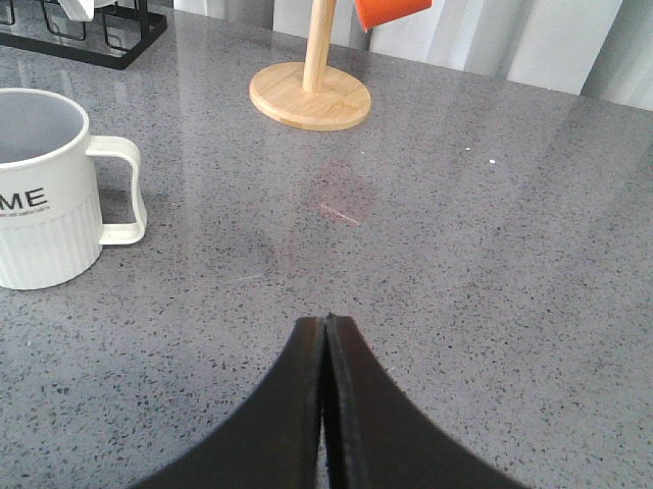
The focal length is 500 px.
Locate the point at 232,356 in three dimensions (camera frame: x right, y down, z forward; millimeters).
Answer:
(-55, 74, 303)

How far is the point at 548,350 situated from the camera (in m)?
0.345

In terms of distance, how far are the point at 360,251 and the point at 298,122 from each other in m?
0.179

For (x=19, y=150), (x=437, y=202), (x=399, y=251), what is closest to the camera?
(x=19, y=150)

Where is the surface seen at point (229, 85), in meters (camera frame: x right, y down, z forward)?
(-0.103, -0.161, 0.551)

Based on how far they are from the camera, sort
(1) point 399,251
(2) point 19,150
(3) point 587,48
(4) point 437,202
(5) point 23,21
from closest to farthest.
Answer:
1. (2) point 19,150
2. (1) point 399,251
3. (4) point 437,202
4. (5) point 23,21
5. (3) point 587,48

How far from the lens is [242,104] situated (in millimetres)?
524

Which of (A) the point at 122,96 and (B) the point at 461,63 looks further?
(B) the point at 461,63

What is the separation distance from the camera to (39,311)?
1.004 feet

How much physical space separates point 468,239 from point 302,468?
381 mm

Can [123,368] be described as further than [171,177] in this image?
No

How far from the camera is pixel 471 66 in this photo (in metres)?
0.676

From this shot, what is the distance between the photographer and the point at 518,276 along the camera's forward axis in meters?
0.396

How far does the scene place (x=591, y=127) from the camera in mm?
610

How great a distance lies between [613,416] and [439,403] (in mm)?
113

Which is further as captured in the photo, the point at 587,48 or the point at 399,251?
the point at 587,48

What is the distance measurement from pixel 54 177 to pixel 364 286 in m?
0.208

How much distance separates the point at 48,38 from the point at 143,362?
42.6 centimetres

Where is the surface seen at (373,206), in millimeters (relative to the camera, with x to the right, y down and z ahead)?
(44, -23, 433)

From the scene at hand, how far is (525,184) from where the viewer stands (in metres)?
0.496

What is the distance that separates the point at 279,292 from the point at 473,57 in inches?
18.98

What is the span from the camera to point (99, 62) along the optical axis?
1.748 feet

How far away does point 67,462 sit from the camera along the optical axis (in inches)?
9.67
